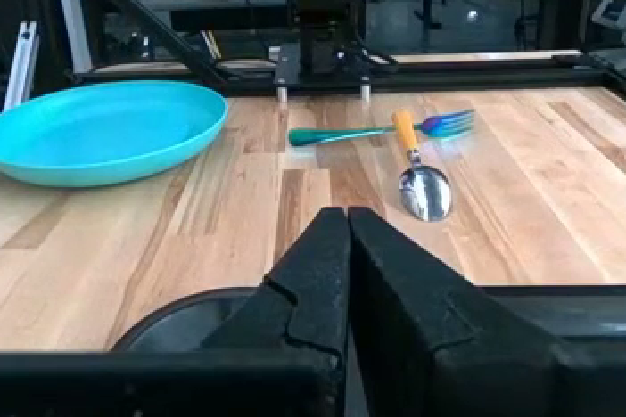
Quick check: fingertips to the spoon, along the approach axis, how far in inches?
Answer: 13.4 inches
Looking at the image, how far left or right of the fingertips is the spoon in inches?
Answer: 3.8 inches to the right
